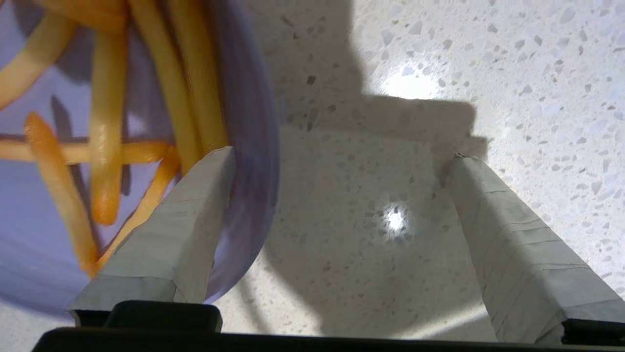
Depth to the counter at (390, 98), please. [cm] 11.7 centimetres, roughly.
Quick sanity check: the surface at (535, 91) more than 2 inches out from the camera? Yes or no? yes
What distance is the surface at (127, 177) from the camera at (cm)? Around 14.2 centimetres.
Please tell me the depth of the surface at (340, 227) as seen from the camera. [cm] Depth: 14.6 centimetres.
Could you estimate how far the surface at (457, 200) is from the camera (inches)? It's roughly 4.8 inches from the lens.
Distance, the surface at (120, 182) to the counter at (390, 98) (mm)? My estimate is 123 millimetres.
